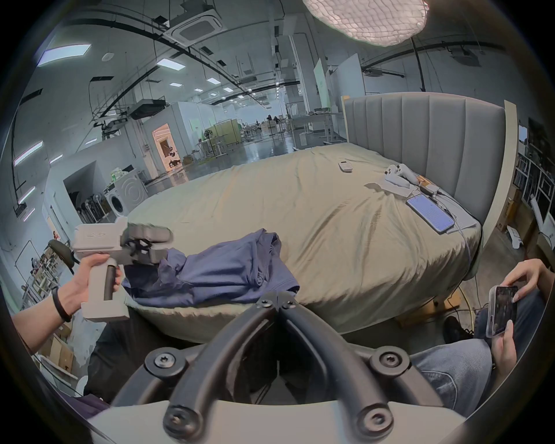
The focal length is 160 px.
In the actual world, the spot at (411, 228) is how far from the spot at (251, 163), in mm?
1065 millimeters
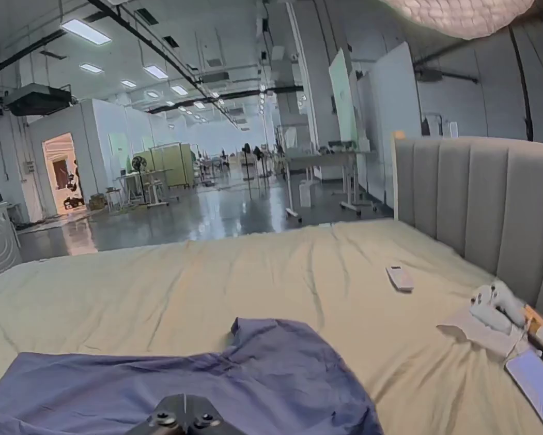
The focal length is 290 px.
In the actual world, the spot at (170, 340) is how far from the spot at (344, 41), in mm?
6827 millimeters
